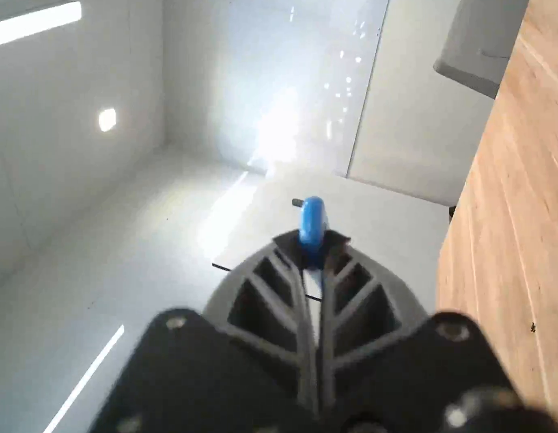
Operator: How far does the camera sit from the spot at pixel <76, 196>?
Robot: Estimated at 3.0 meters.
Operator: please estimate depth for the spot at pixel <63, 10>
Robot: Roughly 2.0 meters from the viewpoint.
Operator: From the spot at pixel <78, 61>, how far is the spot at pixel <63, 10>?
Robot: I get 0.5 meters.
